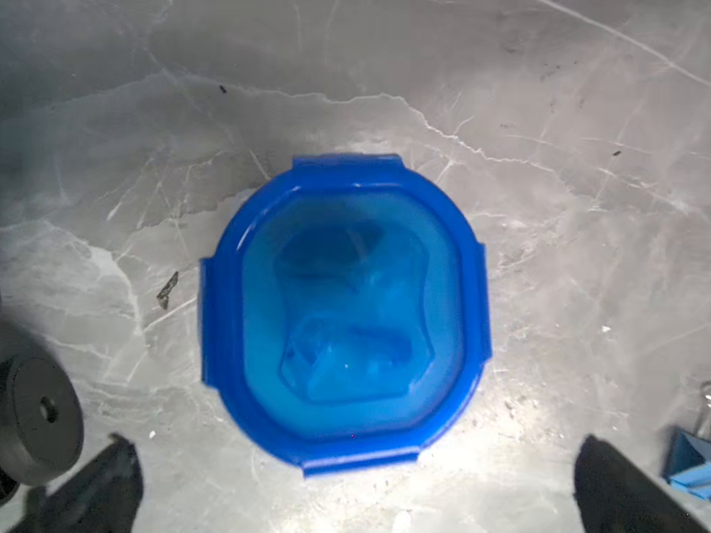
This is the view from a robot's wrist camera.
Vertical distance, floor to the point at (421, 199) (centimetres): 15
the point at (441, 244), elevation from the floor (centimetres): 14
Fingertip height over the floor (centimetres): 18
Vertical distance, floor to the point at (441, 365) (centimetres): 15
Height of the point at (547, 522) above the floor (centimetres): 0
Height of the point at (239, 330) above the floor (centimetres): 15
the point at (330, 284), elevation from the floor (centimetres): 14
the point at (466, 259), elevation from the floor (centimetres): 15
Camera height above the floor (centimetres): 28
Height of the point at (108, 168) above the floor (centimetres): 0
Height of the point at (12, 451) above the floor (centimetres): 6
